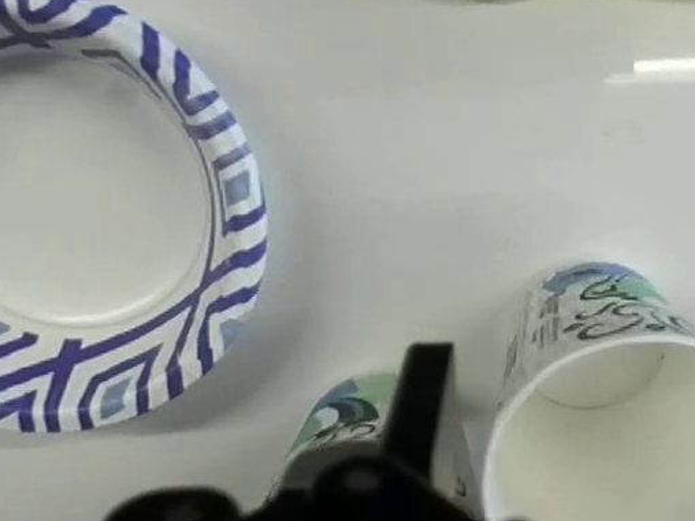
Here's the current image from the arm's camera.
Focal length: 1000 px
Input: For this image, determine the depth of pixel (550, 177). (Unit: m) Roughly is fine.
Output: 0.36 m
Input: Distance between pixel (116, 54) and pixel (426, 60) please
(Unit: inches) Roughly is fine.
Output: 4 in
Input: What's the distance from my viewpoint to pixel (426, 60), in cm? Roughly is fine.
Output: 35 cm
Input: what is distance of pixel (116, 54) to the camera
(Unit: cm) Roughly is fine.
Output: 34 cm
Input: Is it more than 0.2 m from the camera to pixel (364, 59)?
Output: yes
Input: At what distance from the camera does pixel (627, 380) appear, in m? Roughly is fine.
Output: 0.38 m
